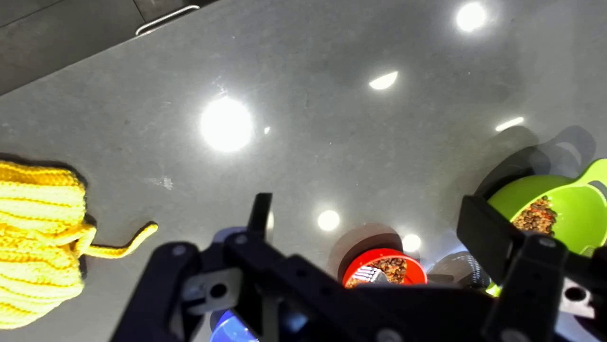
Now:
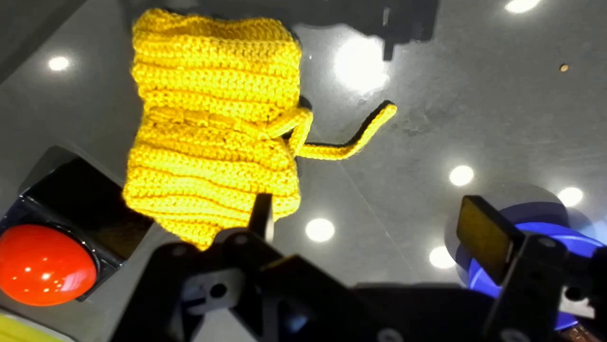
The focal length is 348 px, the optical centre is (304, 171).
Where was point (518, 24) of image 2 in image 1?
[229, 186]
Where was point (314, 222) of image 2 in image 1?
[99, 299]
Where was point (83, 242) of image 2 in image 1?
out of view
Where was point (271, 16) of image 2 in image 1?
[62, 168]
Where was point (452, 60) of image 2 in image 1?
[192, 201]
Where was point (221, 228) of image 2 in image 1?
[12, 307]
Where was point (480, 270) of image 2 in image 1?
[216, 332]
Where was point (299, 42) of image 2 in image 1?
[83, 186]
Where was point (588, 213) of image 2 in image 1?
hidden
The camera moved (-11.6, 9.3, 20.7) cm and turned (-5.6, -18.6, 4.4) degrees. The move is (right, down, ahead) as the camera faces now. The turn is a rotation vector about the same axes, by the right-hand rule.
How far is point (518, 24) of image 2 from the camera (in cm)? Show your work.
In image 1: (229, 186)
Lens distortion: small
Corrected for the turn = (229, 186) rotated by (5.6, 18.6, -4.4) degrees = (343, 153)
Shift in x = 343 - 518 = -175 px
Pixels from centre = 343 - 304 = 39 px
Depth = (focal length · move right - pixels from centre · move ahead) / shift = (348 · (-11.6) - 39 · 20.7) / (-175) = (-4036.8 - 807.3) / (-175) = -4844.1 / (-175) = 27.7 cm
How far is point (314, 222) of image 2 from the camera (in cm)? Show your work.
In image 1: (99, 299)
Lens distortion: small
Corrected for the turn = (99, 299) rotated by (5.6, 18.6, -4.4) degrees = (242, 258)
Shift in x = 242 - 314 = -72 px
Pixels from centre = 242 - 304 = -62 px
Depth = (focal length · move right - pixels from centre · move ahead) / shift = (348 · (-11.6) - (-62) · 20.7) / (-72) = (-4036.8 - (-1283.4)) / (-72) = -2753.4 / (-72) = 38.2 cm
